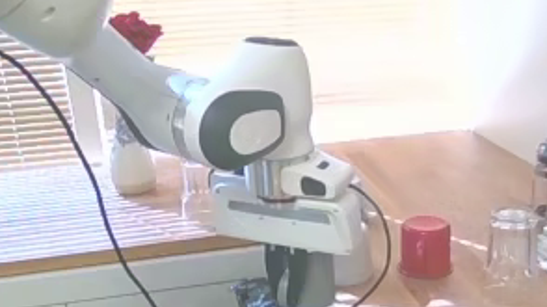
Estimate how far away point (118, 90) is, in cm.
79.2
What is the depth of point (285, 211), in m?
0.903
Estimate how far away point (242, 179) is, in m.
0.925
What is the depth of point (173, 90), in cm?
79.9
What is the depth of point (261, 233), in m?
0.931
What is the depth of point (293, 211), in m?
0.899
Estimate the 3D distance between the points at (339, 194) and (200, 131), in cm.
19.3
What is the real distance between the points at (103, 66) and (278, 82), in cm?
18.6
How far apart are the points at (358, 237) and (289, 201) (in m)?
0.094
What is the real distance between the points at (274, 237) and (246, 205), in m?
0.054
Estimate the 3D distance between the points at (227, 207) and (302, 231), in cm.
10.7
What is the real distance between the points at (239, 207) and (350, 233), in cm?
15.6
